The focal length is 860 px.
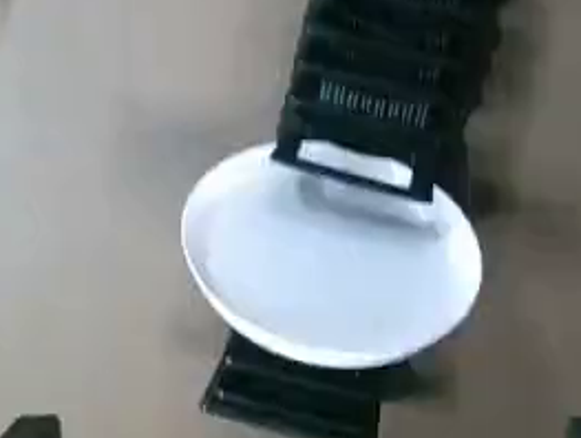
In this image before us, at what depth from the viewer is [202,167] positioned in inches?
24.71

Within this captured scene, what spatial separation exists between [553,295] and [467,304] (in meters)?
0.141

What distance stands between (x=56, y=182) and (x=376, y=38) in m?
0.264

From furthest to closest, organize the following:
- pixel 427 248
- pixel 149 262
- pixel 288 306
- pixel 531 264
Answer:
1. pixel 149 262
2. pixel 531 264
3. pixel 427 248
4. pixel 288 306

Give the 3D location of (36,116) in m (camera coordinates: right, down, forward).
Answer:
(-0.184, -0.076, 0.637)

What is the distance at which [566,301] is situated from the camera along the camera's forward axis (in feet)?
2.009

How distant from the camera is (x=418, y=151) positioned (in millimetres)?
559

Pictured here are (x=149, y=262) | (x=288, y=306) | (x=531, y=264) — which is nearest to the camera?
(x=288, y=306)

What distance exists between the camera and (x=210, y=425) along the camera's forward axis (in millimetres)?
676

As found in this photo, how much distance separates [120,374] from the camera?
67.7 centimetres

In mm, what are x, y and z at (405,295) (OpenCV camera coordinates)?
(70, 45, 521)

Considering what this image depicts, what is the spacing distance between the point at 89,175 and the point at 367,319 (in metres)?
0.253

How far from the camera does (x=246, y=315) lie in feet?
1.595

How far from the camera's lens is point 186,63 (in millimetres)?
611

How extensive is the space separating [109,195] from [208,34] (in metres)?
0.141

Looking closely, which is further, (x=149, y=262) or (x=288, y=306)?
(x=149, y=262)

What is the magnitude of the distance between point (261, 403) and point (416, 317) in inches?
5.49

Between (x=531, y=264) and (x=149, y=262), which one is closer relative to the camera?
(x=531, y=264)

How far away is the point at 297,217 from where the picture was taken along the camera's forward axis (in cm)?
56.9

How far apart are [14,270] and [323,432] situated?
265mm

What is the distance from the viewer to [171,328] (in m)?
0.662

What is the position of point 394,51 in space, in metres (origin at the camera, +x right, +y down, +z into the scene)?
(0.067, -0.108, 0.542)

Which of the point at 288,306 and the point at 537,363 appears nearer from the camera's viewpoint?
the point at 288,306
